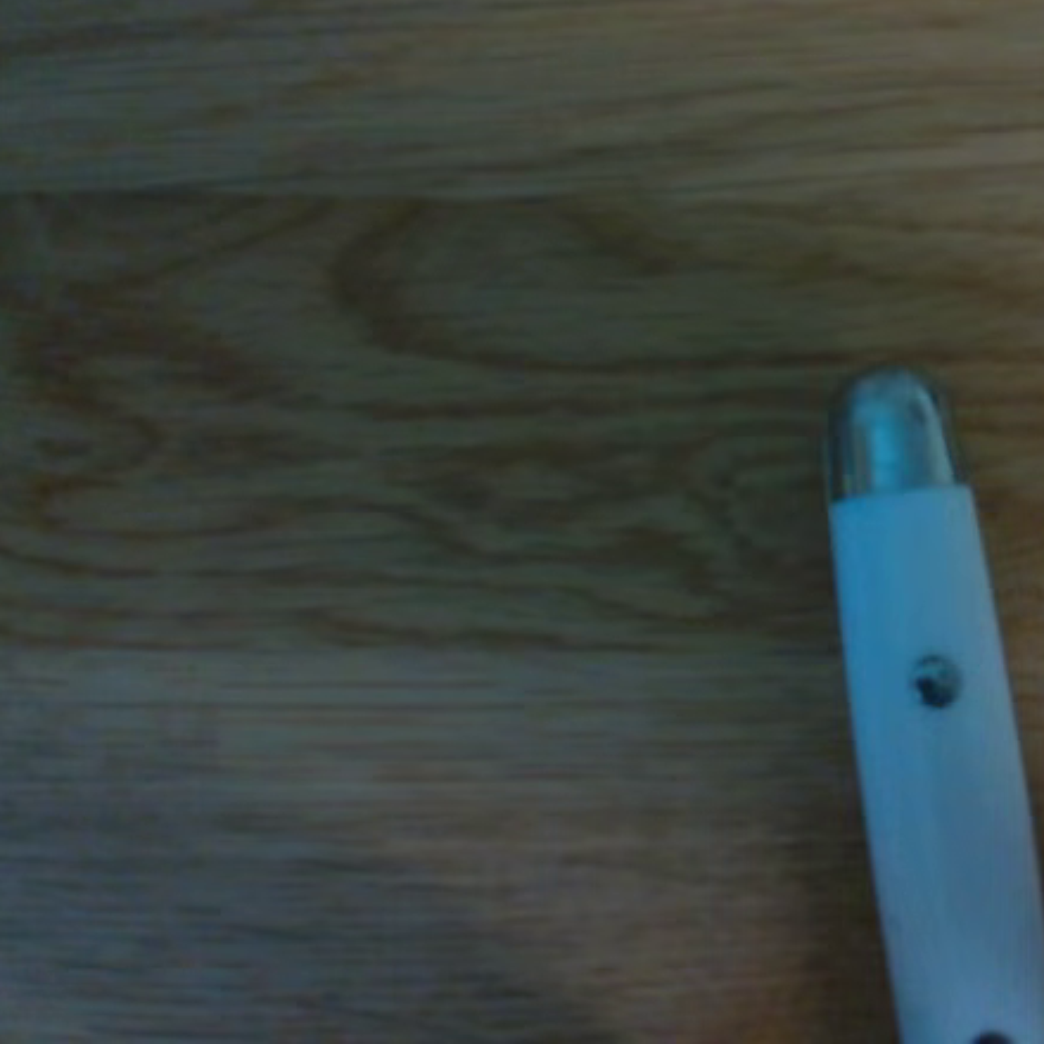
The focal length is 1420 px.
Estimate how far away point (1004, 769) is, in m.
0.14
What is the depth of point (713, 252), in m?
0.17
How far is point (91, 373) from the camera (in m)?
0.16
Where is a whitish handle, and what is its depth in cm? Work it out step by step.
Pixel: (943, 772)
Endpoints: (863, 783), (1018, 761)
Span in the image = sqrt((1018 - 863)**2 + (783 - 761)**2) = 157 px
Real span ~ 1.5 cm
Depth = focal length * real span / span in the image = 1420 * 1.5 / 157 = 13.6 cm
